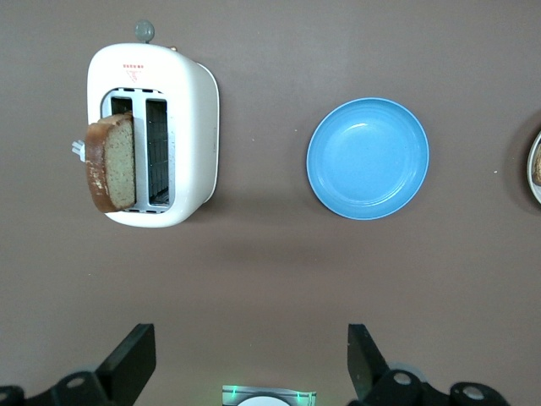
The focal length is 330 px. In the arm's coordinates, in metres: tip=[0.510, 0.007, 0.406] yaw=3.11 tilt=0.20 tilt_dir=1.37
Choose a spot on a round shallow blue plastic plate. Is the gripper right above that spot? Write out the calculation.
Round shallow blue plastic plate: pixel (367, 160)
Where the gripper would land: (275, 175)
Gap right in the image ≈ 0.154 m
Gap up in the image ≈ 0.025 m
Image right, in the arm's axes = (cos(yaw), sin(yaw)) = (cos(3.11), sin(3.11)) = (-1.000, 0.032)
Image up, in the arm's axes = (-sin(yaw), cos(yaw)) = (-0.032, -1.000)
Move = gap right × image right + gap up × image up = 0.154 × (-1.000, 0.032) + 0.025 × (-0.032, -1.000) = (-0.155, -0.020) m
Goal = tip + move = (0.510, 0.007) + (-0.155, -0.020) = (0.355, -0.013) m
Distance to move = √((-0.155)² + (-0.020)²) = 0.156 m
Lined up (within 0.02 m)? 0.156 ≥ 0.02, so no
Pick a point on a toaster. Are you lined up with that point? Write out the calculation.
Toaster: pixel (145, 79)
Where the gripper would land: (275, 175)
Gap right in the image ≈ -0.142 m
Gap up in the image ≈ 0.143 m
Image right, in the arm's axes = (cos(yaw), sin(yaw)) = (cos(3.11), sin(3.11)) = (-1.000, 0.032)
Image up, in the arm's axes = (-sin(yaw), cos(yaw)) = (-0.032, -1.000)
Move = gap right × image right + gap up × image up = -0.142 × (-1.000, 0.032) + 0.143 × (-0.032, -1.000) = (0.137, -0.148) m
Goal = tip + move = (0.510, 0.007) + (0.137, -0.148) = (0.647, -0.141) m
Distance to move = √(0.137² + (-0.148)²) = 0.202 m
Lined up (within 0.02 m)? 0.202 ≥ 0.02, so no
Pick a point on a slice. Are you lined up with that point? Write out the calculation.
Slice: pixel (110, 137)
Where the gripper would land: (275, 175)
Gap right in the image ≈ -0.166 m
Gap up in the image ≈ 0.083 m
Image right, in the arm's axes = (cos(yaw), sin(yaw)) = (cos(3.11), sin(3.11)) = (-1.000, 0.032)
Image up, in the arm's axes = (-sin(yaw), cos(yaw)) = (-0.032, -1.000)
Move = gap right × image right + gap up × image up = -0.166 × (-1.000, 0.032) + 0.083 × (-0.032, -1.000) = (0.163, -0.088) m
Goal = tip + move = (0.510, 0.007) + (0.163, -0.088) = (0.673, -0.081) m
Distance to move = √(0.163² + (-0.088)²) = 0.185 m
Lined up (within 0.02 m)? 0.185 ≥ 0.02, so no
